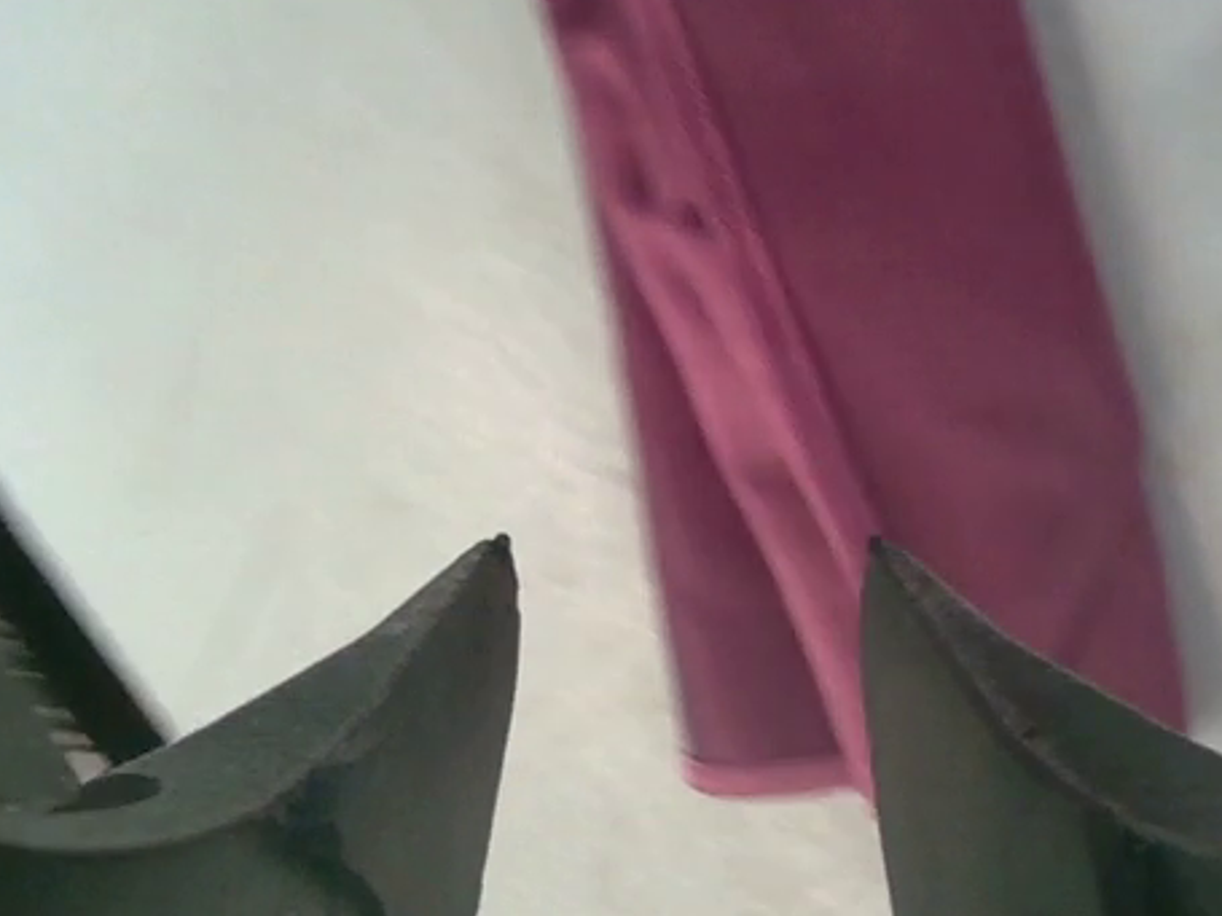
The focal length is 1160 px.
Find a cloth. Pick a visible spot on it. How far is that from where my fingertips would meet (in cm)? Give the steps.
Where the fingertips would meet: pixel (685, 564), depth: about 14.9 cm
Cloth: pixel (874, 358), depth: about 22.3 cm
Forward = object depth - fingertip depth = 22.3 - 14.9 = 7.4 cm
Right of the fingertips: about 3.5 cm
Down from the fingertips: about -3.1 cm
Straight-line distance = sqrt(forward^2 + right^2 + down^2) = sqrt(7.4^2 + 3.5^2 + (-3.1)^2) = 8.8 cm
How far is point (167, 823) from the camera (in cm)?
6.6
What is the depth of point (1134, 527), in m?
0.218
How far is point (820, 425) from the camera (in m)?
0.223
